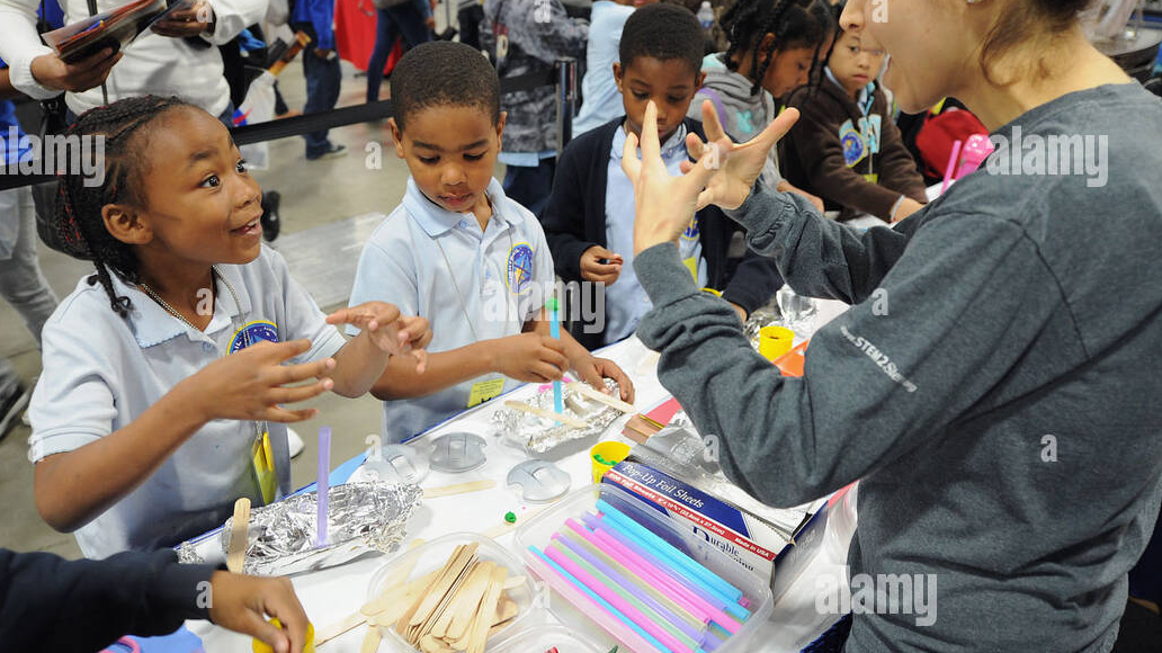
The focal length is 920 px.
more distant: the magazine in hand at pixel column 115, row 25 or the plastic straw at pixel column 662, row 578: the magazine in hand
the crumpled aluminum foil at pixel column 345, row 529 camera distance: 95.5 cm
